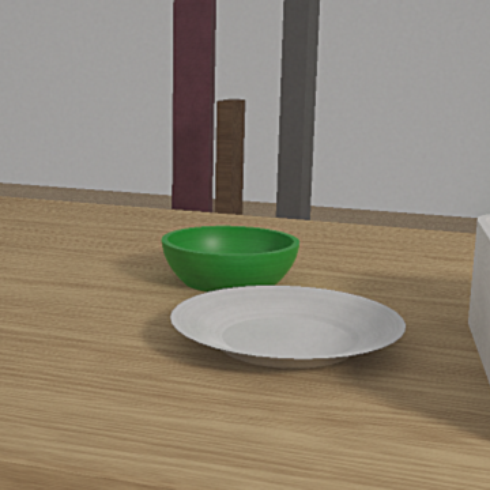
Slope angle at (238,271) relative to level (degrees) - 69 degrees
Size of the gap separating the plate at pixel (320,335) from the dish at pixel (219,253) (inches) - 1.0 inches
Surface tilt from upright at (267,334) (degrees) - 90 degrees
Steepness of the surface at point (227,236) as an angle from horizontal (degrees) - 77 degrees
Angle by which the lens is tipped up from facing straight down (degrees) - 77 degrees
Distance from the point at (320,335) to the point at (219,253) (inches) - 4.8 inches
